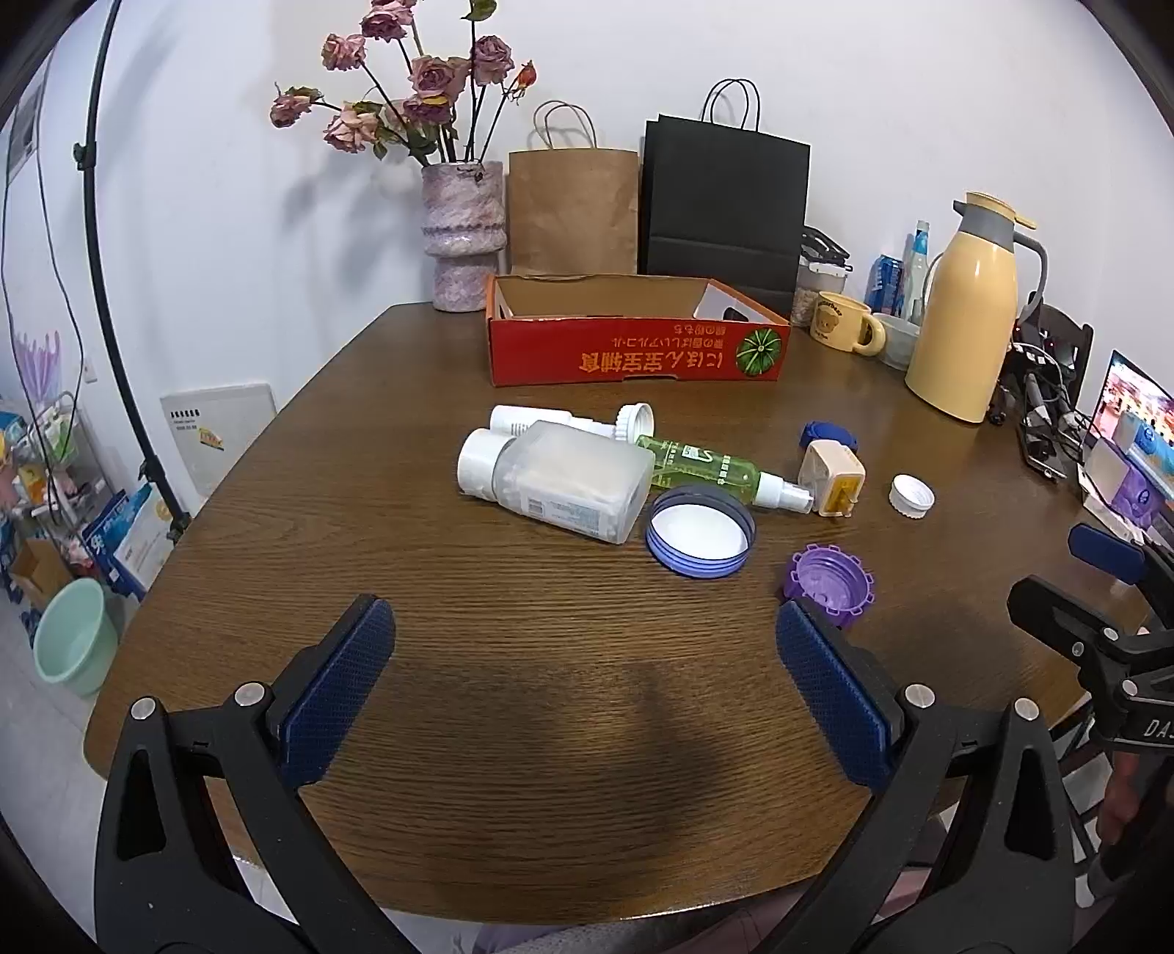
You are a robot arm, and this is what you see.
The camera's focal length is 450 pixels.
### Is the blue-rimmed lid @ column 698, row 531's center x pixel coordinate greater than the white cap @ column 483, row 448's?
yes

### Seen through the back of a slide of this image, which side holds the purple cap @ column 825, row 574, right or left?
left

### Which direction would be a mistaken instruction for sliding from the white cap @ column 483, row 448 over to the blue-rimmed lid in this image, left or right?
left

